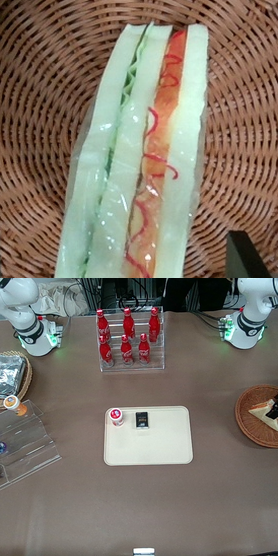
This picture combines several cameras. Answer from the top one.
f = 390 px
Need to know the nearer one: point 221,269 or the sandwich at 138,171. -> point 221,269
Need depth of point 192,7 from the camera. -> about 0.220m
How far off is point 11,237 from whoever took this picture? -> about 0.268m
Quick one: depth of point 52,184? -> about 0.257m
